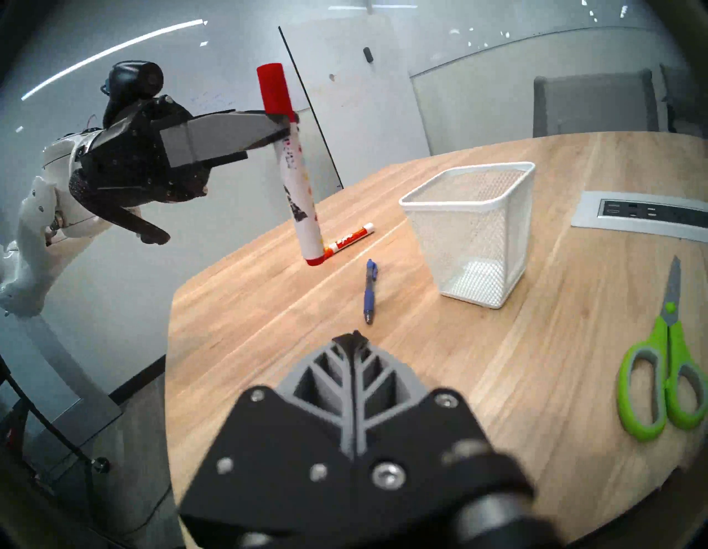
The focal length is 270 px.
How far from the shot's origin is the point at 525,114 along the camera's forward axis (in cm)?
201.6

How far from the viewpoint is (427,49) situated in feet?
7.353

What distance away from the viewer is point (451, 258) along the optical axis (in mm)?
237

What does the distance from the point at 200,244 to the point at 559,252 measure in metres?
2.009

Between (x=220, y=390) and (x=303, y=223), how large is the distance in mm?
218

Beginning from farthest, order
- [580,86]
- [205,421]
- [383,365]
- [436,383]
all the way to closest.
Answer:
[580,86]
[205,421]
[436,383]
[383,365]

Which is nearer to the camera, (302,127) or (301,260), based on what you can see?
(301,260)

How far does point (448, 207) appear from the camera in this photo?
0.198m

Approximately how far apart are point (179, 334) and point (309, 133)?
2122 millimetres

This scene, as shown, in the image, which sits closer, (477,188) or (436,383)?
(436,383)

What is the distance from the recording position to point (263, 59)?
6.003ft

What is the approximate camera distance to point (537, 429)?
14.1 cm

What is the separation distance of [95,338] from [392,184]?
203.3 cm

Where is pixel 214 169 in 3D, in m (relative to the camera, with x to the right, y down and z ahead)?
(-0.948, -0.680, 1.785)

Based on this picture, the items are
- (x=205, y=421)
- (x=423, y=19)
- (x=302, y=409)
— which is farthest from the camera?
(x=423, y=19)

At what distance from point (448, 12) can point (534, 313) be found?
2875 millimetres

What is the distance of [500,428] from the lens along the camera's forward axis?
0.152 metres

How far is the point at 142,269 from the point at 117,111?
6.100 ft

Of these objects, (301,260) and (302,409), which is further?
(301,260)

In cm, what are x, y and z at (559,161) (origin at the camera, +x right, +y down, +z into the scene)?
(43.7, -22.1, 49.8)

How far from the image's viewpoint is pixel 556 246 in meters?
0.280

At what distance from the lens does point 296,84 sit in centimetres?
201.4

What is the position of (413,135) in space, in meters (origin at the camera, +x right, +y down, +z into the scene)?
(0.613, -1.293, 2.558)
